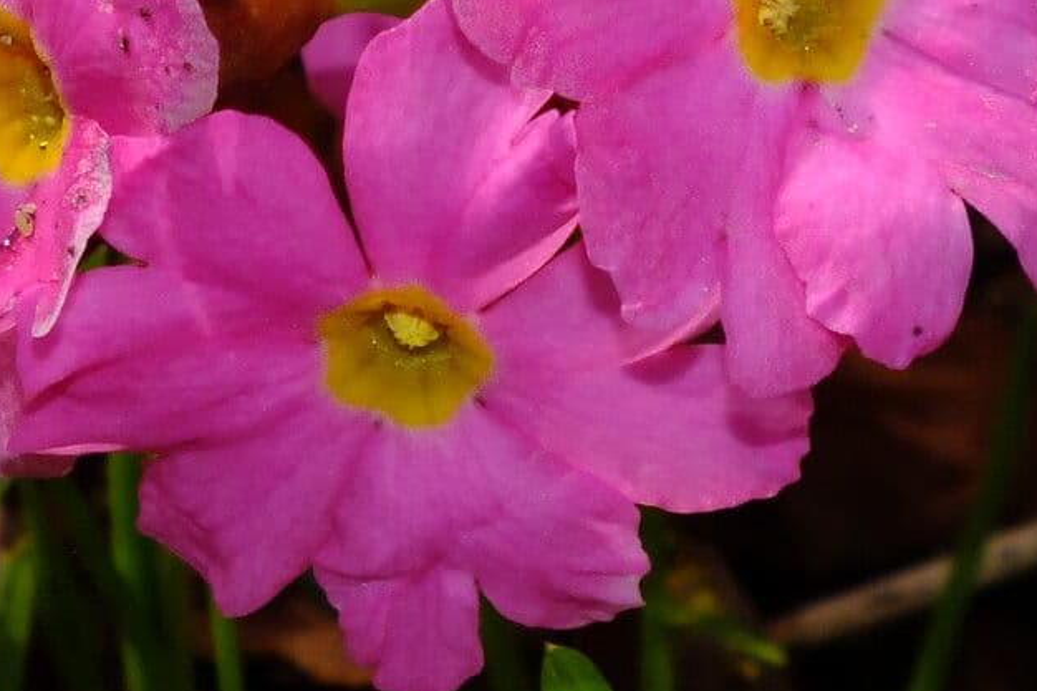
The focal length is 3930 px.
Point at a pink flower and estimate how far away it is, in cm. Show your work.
Pixel: (391, 372)
Edges: (110, 236), (766, 496)
Size in the image = √((766 - 110)² + (496 - 236)²) = 706 px
Actual size ≈ 2.4 cm
Distance from the camera = focal length · actual size / size in the image = 3930 · 2.4 / 706 = 13.4 cm
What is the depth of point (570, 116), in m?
0.130
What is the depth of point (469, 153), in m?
0.131
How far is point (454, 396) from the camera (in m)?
0.136
